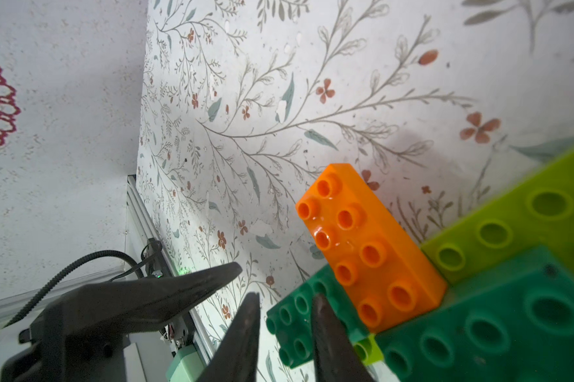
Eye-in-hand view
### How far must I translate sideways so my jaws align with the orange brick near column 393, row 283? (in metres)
Right 0.038 metres.

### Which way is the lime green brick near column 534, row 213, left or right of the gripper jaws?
Right.

